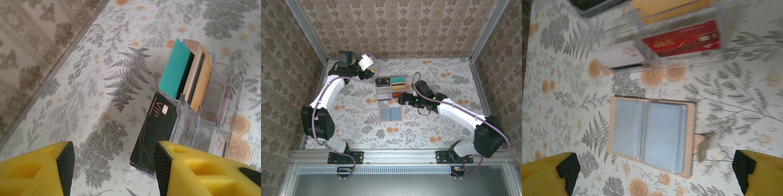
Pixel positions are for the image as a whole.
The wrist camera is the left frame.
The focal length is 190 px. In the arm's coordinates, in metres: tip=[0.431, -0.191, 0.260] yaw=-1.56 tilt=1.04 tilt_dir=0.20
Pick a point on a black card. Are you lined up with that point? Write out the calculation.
Black card: at (156, 132)
Where the gripper would land, going straight down: (152, 175)
Gap right in the picture ≈ 0.011 m
Gap up in the picture ≈ 0.046 m
Picture right, in the arm's axes = (cos(yaw), sin(yaw)) = (cos(-1.56), sin(-1.56)) = (0.011, -1.000)
Picture up, in the arm's axes = (-sin(yaw), cos(yaw)) = (1.000, 0.011)
Move = gap right · picture right + gap up · picture up = 0.011 · (0.011, -1.000) + 0.046 · (1.000, 0.011) = (0.046, -0.010) m
Goal = tip + move = (0.431, -0.191) + (0.046, -0.010) = (0.477, -0.201) m
Length of the move = √(0.046² + (-0.010)²) = 0.047 m
Lined up (within 0.02 m)? 0.047 ≥ 0.02, so no
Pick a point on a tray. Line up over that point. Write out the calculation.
Tray: at (204, 129)
Where the gripper would land, going straight down: (152, 175)
Gap right in the picture ≈ 0.081 m
Gap up in the picture ≈ 0.073 m
Picture right, in the arm's axes = (cos(yaw), sin(yaw)) = (cos(-1.56), sin(-1.56)) = (0.011, -1.000)
Picture up, in the arm's axes = (-sin(yaw), cos(yaw)) = (1.000, 0.011)
Move = gap right · picture right + gap up · picture up = 0.081 · (0.011, -1.000) + 0.073 · (1.000, 0.011) = (0.074, -0.080) m
Goal = tip + move = (0.431, -0.191) + (0.074, -0.080) = (0.505, -0.271) m
Length of the move = √(0.074² + (-0.080)²) = 0.109 m
Lined up before moving (within 0.02 m)? 0.109 ≥ 0.02, so no
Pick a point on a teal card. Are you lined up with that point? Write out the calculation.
Teal card: at (176, 68)
Where the gripper would land, going straight down: (152, 175)
Gap right in the picture ≈ 0.051 m
Gap up in the picture ≈ 0.134 m
Picture right, in the arm's axes = (cos(yaw), sin(yaw)) = (cos(-1.56), sin(-1.56)) = (0.011, -1.000)
Picture up, in the arm's axes = (-sin(yaw), cos(yaw)) = (1.000, 0.011)
Move = gap right · picture right + gap up · picture up = 0.051 · (0.011, -1.000) + 0.134 · (1.000, 0.011) = (0.135, -0.050) m
Goal = tip + move = (0.431, -0.191) + (0.135, -0.050) = (0.566, -0.241) m
Length of the move = √(0.135² + (-0.050)²) = 0.144 m
Lined up (within 0.02 m)? 0.144 ≥ 0.02, so no
